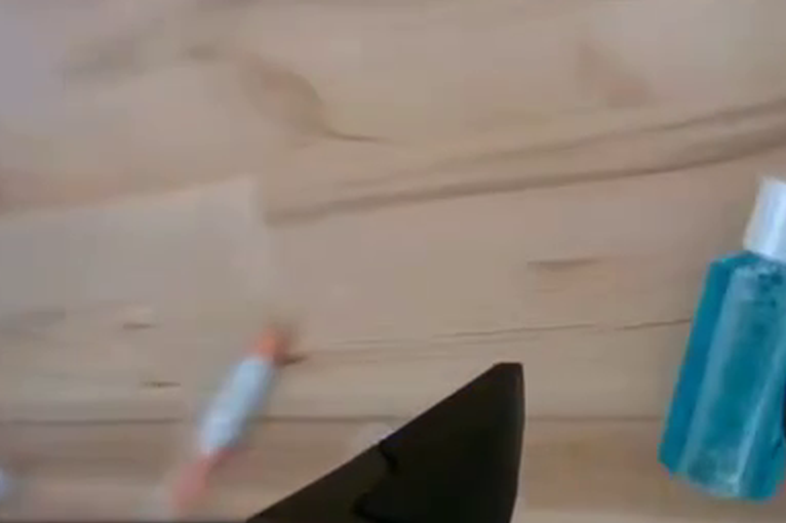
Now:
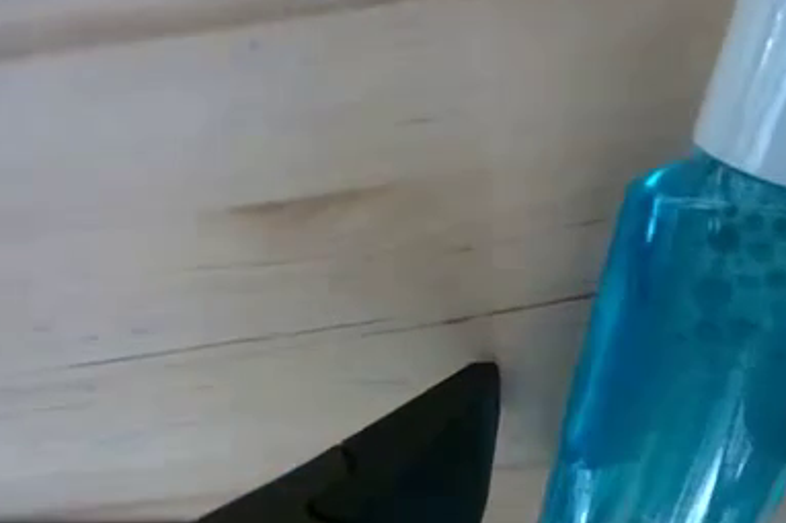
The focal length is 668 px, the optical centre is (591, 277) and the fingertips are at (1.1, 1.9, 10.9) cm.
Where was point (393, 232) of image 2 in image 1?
[606, 280]
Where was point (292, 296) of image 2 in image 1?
[554, 308]
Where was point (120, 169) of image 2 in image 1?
[487, 244]
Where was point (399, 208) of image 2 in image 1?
[610, 269]
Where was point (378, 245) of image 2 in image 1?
[598, 286]
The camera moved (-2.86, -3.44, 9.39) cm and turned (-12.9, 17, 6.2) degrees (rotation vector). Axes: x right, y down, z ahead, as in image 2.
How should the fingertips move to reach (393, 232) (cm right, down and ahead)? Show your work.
Match in image 1: (606, 280)
Lens distortion: small
With the camera's turn undone = (606, 280) rotated by (12.9, -17, -6.2) degrees = (392, 133)
Parallax in y = 133 - 232 = -99 px
Pixels from centre = 133 - 277 = -144 px
Depth = (focal length · move down - pixels from centre · move ahead) / parallax = (668 · (-3.44) - (-144) · 9.39) / (-99) = (-2297.92 - (-1352.16)) / (-99) = -945.76 / (-99) = 9.6 cm
Right of the camera = (x - centre x) · depth / focal length = (393 - 591) · 9.6 / 668 = -2.8 cm
Down from the camera = (y - centre y) · depth / focal length = (232 - 277) · 9.6 / 668 = -0.6 cm
Offset = (right, down, depth) - fingertips = (-2.8, -0.6, 9.6) - (1.1, 1.9, 10.9) = (-3.9, -2.5, -1.3) cm
If I closed now, would that point be between the fingertips? no
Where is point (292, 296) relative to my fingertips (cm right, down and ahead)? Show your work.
Match in image 1: (554, 308)
Lens distortion: small
With the camera's turn undone = (554, 308) rotated by (12.9, -17, -6.2) degrees = (338, 168)
Parallax in y = 168 - 296 = -128 px
Pixels from centre = 168 - 277 = -109 px
Depth = (focal length · move down - pixels from centre · move ahead) / parallax = (668 · (-3.44) - (-109) · 9.39) / (-128) = (-2297.92 - (-1023.51)) / (-128) = -1274.41 / (-128) = 10.0 cm
Right of the camera = (x - centre x) · depth / focal length = (292 - 591) · 10.0 / 668 = -4.5 cm
Down from the camera = (y - centre y) · depth / focal length = (296 - 277) · 10.0 / 668 = 0.3 cm
Offset = (right, down, depth) - fingertips = (-4.5, 0.3, 10.0) - (1.1, 1.9, 10.9) = (-5.6, -1.6, -0.9) cm
If I closed now, would that point be between the fingertips? no
